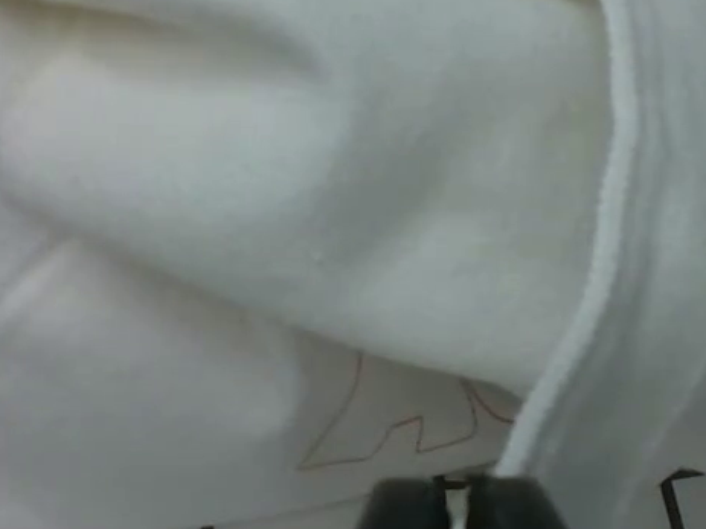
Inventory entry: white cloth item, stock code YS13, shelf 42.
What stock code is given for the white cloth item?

The stock code is YS13.

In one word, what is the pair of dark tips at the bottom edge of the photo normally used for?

Gripping

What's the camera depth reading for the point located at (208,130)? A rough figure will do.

approximately 17 centimeters

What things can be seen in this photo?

White fabric with a raised edge, a pale surface with reddish-brown lines and black marks on it, and two dark gripper tips.

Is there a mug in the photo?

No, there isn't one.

